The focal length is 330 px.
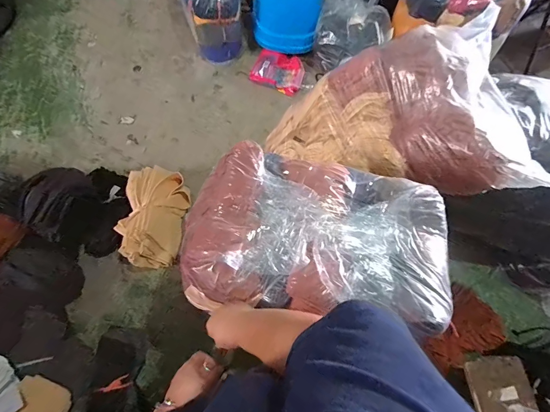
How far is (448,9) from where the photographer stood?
157.9 cm

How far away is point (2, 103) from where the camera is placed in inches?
66.78

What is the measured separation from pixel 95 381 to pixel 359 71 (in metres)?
1.403

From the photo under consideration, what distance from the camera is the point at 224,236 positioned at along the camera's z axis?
0.578 meters

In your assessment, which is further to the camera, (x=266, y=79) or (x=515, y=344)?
(x=266, y=79)

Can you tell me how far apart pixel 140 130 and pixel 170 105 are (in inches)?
7.93

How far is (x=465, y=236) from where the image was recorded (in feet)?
4.584

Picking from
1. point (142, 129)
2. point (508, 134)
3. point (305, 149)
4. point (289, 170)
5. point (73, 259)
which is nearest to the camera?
point (289, 170)

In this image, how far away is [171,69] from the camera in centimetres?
179.4

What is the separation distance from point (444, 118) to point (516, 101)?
1.293 feet

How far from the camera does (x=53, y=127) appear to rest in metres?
1.613

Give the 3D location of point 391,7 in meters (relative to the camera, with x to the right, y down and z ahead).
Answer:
(0.620, -1.061, 1.750)

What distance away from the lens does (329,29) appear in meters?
1.733

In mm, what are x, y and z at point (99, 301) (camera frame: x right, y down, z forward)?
(-722, 392, 1350)

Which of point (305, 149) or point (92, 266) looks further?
point (92, 266)

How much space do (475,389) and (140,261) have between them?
126.8cm

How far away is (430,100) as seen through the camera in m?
0.886

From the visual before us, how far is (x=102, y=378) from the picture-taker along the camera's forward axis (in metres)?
1.183

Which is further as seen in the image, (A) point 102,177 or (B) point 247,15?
(B) point 247,15

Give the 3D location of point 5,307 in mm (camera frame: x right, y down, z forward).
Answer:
(-995, 375, 1211)

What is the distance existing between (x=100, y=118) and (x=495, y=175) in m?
1.687

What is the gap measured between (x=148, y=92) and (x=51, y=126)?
0.491 metres

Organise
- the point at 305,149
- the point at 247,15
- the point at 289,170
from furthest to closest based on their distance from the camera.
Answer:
1. the point at 247,15
2. the point at 305,149
3. the point at 289,170
